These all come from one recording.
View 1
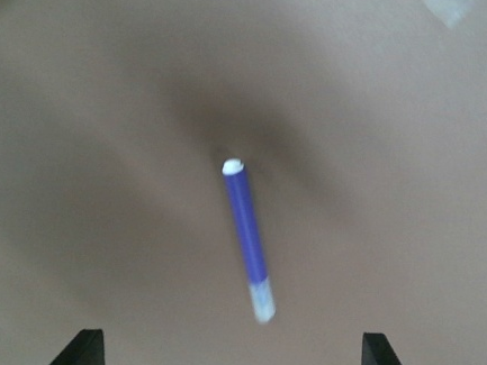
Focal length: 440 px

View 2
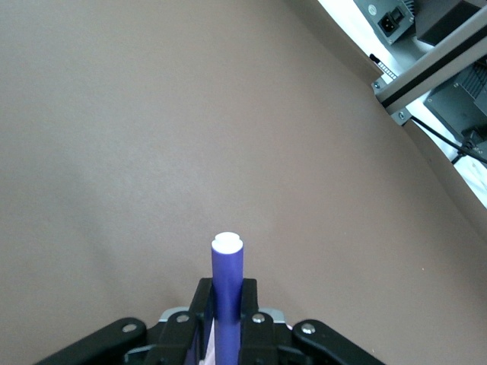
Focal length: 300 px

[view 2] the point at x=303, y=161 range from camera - 353 millimetres
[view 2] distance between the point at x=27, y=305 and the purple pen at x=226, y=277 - 200 millimetres
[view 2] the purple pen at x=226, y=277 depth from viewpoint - 145 millimetres
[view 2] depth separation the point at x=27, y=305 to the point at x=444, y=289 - 129 millimetres
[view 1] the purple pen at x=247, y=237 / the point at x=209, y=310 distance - 76 millimetres
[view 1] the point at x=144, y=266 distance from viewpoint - 323 millimetres
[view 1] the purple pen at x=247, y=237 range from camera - 299 millimetres
